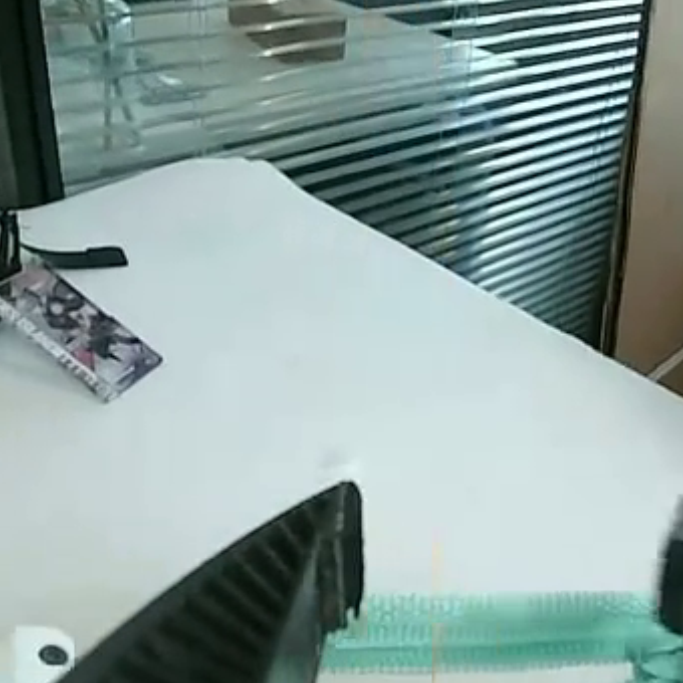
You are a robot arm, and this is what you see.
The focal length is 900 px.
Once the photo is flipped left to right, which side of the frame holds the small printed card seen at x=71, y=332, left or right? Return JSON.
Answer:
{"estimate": "right"}
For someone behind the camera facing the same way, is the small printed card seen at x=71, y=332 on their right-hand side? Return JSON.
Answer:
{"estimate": "no"}
